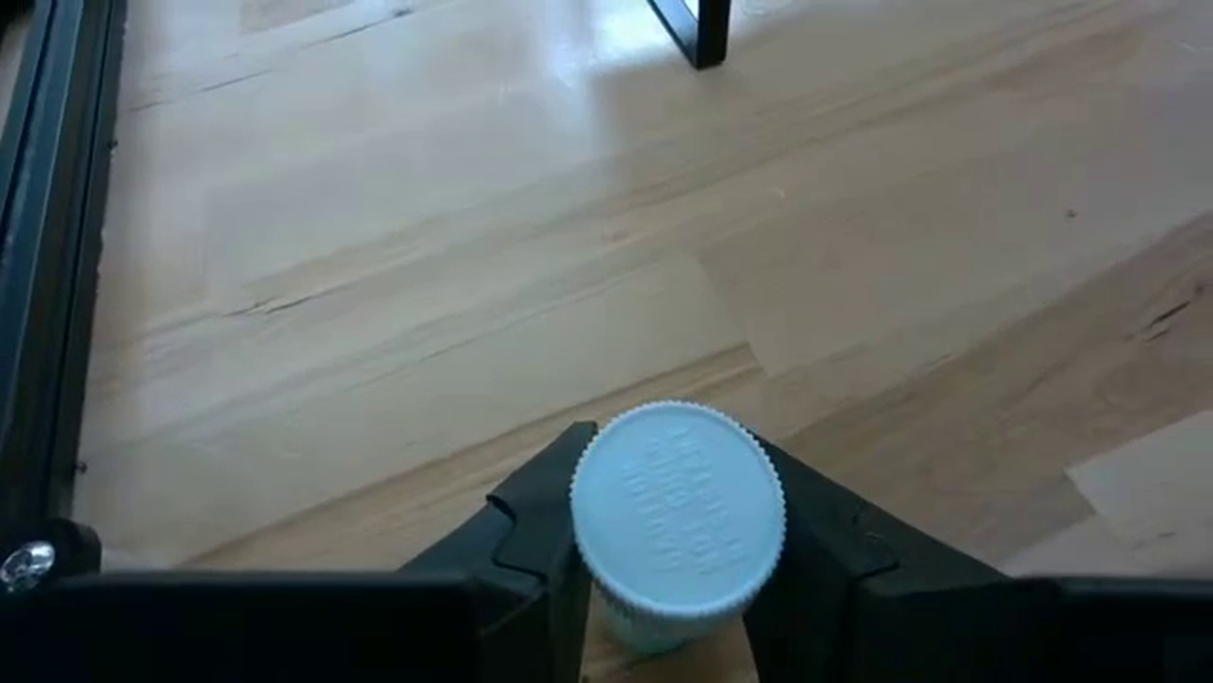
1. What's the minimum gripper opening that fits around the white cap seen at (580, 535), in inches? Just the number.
1.0
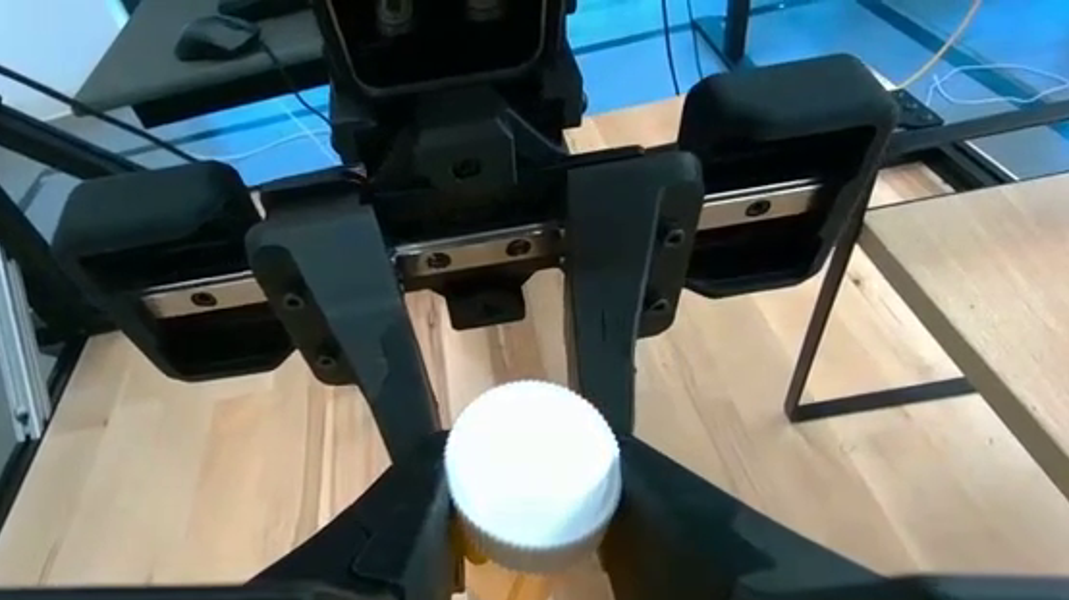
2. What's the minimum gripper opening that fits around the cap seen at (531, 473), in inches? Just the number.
1.0
